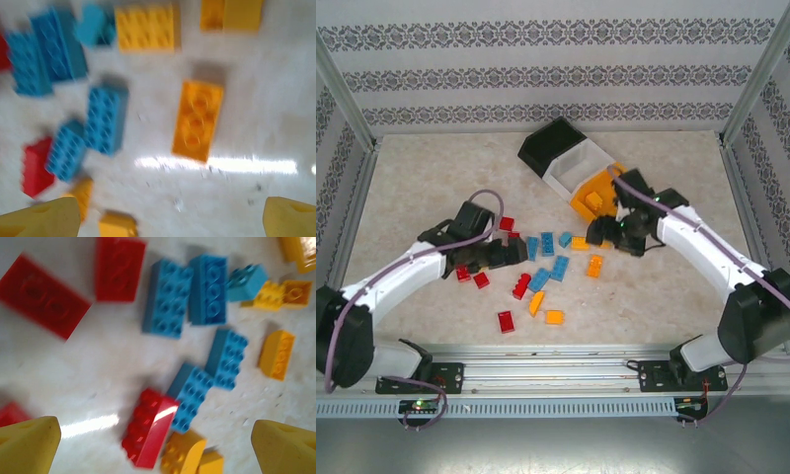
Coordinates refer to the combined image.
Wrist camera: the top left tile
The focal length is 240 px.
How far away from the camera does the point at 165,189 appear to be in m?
0.24

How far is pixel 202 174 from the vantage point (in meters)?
0.23

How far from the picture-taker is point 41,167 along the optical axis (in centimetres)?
26.7

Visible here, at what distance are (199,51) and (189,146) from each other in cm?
7.7

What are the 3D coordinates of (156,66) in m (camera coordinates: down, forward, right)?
(-0.045, 0.210, -0.001)

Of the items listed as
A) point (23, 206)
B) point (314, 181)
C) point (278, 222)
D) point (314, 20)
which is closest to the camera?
point (278, 222)

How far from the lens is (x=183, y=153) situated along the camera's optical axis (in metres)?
0.20

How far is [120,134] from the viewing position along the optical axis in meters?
0.24

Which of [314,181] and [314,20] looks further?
[314,181]

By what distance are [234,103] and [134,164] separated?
0.392 feet

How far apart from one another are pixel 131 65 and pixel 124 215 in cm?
16.9

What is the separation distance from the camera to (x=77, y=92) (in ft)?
0.82

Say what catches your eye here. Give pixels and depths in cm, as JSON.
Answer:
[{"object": "orange brick", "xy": [197, 120], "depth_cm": 19.0}]

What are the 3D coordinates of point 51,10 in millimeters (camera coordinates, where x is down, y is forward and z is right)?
(-91, 207, -90)

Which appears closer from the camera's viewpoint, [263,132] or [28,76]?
[263,132]

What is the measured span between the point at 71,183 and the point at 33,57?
15.0 centimetres

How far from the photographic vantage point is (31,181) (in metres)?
0.27

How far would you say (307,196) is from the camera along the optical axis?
193mm
